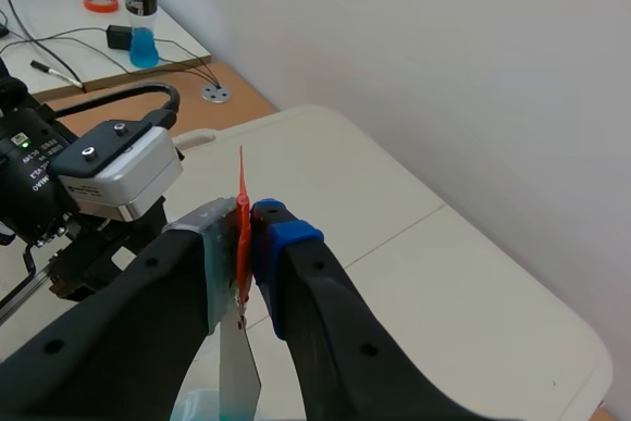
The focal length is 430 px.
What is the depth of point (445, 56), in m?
0.68
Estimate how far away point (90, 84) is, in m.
0.99
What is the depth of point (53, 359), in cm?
6.1
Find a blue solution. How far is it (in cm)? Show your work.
Position in the image: (144, 50)
Endpoints: (144, 28), (144, 67)
Size in pixels = 67 − 28 = 39 px
Actual size ≈ 9.3 cm
Distance = focal length × actual size / size in pixels = 430 × 9.3 / 39 = 102.5 cm
